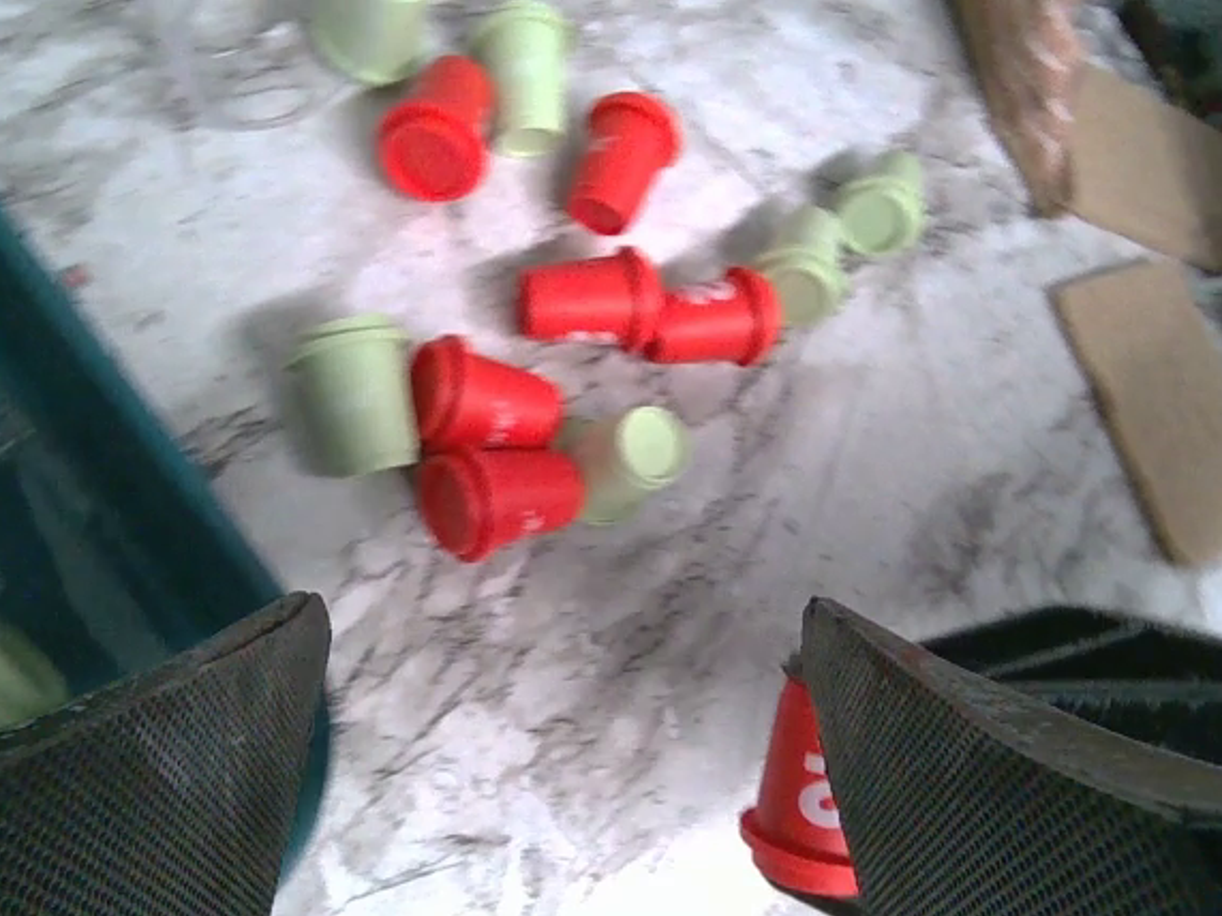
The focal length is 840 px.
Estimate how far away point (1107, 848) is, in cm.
6.2
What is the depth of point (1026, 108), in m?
0.41
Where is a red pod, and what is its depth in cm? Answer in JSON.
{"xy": [431, 140], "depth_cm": 26.5}
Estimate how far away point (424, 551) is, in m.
0.26
